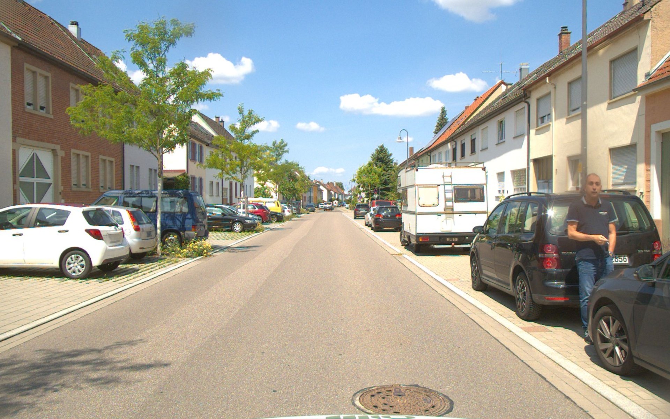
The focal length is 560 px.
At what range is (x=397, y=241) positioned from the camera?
24054 millimetres

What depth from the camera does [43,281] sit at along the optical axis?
11.5m

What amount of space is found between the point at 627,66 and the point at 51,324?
17.9 metres

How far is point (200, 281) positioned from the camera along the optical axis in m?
11.8

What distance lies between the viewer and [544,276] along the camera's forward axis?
707cm

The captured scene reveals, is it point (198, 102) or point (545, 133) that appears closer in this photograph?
point (198, 102)

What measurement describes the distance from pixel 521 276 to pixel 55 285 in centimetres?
872

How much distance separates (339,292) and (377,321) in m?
2.62

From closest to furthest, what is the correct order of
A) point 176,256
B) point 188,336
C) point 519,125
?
point 188,336, point 176,256, point 519,125

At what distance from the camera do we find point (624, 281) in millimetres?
5210

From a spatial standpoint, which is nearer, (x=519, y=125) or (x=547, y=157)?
(x=547, y=157)

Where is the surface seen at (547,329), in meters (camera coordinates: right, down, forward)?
(2.56, 1.45, 6.96)

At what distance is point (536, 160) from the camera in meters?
26.7

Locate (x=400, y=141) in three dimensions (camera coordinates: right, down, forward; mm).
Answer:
(4777, -4875, 44691)

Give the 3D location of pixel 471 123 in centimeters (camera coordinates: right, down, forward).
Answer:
(923, -558, 3974)

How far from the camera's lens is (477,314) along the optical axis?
319 inches

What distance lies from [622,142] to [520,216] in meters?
12.3

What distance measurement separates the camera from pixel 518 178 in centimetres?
2975

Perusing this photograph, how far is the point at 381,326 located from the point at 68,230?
774 cm

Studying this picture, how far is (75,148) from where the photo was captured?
26.2m

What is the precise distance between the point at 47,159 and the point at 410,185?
629 inches

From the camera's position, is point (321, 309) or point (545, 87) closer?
point (321, 309)

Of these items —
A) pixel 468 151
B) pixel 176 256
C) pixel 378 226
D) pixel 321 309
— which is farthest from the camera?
pixel 468 151
